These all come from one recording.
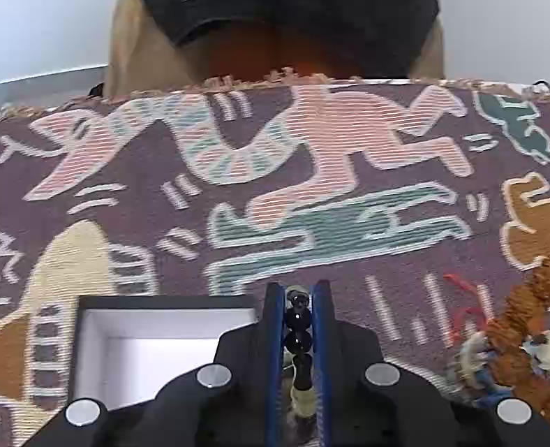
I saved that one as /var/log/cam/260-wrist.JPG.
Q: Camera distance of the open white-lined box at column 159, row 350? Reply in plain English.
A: The depth is 10.6 in.
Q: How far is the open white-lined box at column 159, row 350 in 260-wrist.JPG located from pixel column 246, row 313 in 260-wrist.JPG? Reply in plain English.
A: It comes to 2.9 in.
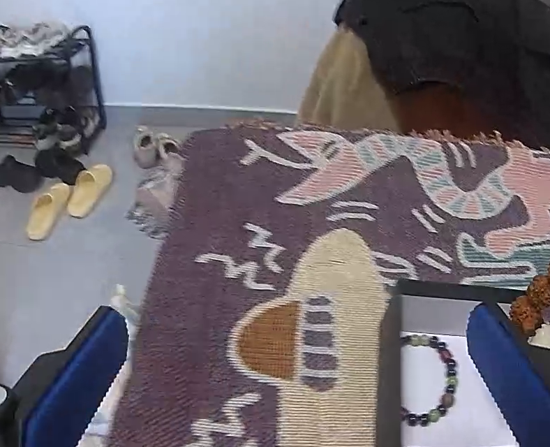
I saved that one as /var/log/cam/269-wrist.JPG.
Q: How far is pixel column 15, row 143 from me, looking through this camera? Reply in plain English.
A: About 66.4 in from the camera.
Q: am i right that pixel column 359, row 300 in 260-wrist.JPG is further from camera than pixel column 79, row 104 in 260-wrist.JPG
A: No
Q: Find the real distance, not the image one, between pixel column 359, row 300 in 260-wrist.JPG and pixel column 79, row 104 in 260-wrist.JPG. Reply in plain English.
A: About 12.7 in, straight-line.
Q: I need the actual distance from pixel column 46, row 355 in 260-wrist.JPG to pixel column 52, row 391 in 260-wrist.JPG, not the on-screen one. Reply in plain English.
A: Somewhere around 1.1 in.
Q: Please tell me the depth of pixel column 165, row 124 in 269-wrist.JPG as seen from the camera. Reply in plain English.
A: Somewhere near 71.7 in.
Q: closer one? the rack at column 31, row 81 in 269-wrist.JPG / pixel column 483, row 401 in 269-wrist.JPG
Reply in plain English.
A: I'd say pixel column 483, row 401 in 269-wrist.JPG.
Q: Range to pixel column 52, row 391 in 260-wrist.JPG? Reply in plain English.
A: 9.5 in, roughly.
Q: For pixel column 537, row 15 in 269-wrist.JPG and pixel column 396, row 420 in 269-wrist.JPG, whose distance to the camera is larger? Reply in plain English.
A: Pixel column 537, row 15 in 269-wrist.JPG is the farther one.
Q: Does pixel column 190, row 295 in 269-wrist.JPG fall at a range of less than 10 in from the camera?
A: No
